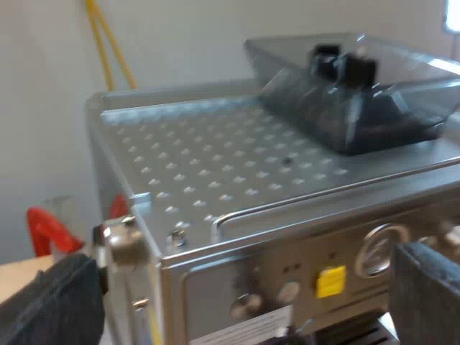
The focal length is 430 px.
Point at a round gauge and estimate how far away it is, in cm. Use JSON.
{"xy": [377, 251], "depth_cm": 29.5}
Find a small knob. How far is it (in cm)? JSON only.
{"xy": [248, 305], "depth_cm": 26.0}
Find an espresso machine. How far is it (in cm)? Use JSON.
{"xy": [215, 180], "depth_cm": 29.3}
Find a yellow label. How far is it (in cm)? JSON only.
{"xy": [330, 282], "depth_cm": 28.1}
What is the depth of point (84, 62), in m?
0.690
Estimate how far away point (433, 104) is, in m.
0.341
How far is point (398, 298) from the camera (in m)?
0.114
